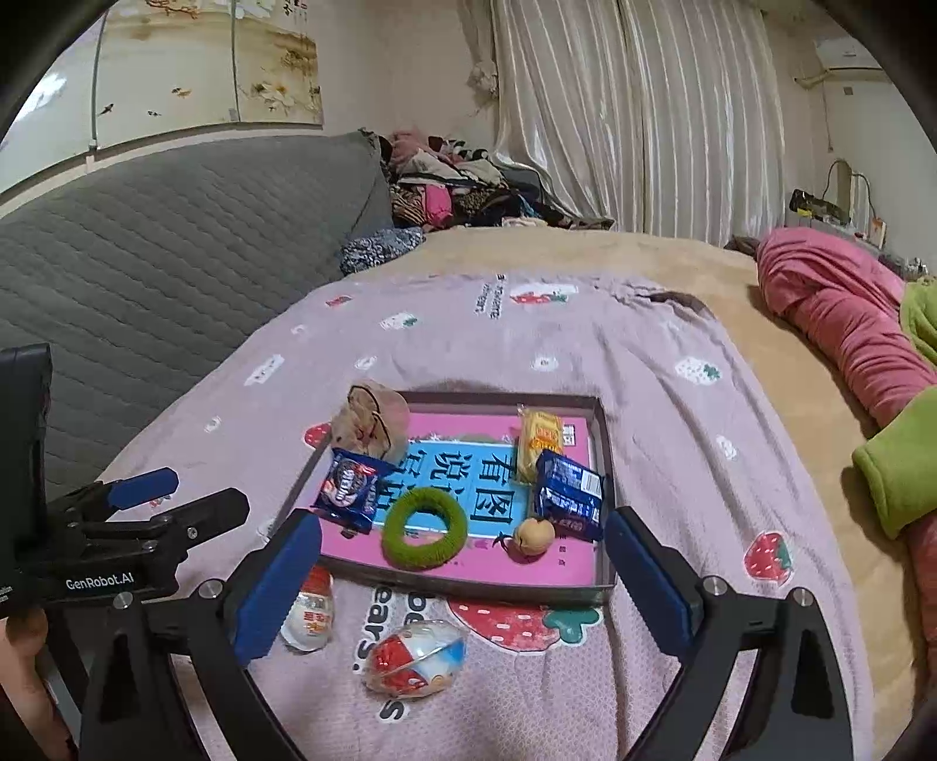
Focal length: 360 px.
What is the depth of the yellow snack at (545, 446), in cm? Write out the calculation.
True span ≈ 4.5 cm
Edges: (517, 445), (562, 448)
Apparent span = sqrt((562 - 517)^2 + (448 - 445)^2) = 45 px
Distance from the camera = focal length * true span / apparent span = 360 * 4.5 / 45 = 36.0 cm
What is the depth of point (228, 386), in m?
0.551
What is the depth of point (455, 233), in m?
1.423
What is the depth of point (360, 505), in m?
0.324
